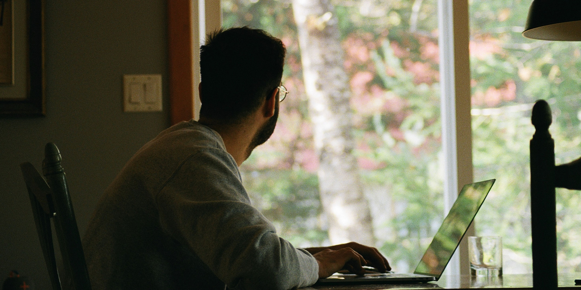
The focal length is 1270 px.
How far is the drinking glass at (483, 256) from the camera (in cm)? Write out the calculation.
Endpoints: (485, 236), (485, 276)
Physical size ≈ 9.5 cm
Size in the image = 276 − 236 = 40 px
Distance = focal length × physical size ÷ size in the image = 1270 × 9.5 ÷ 40 = 301.6 cm
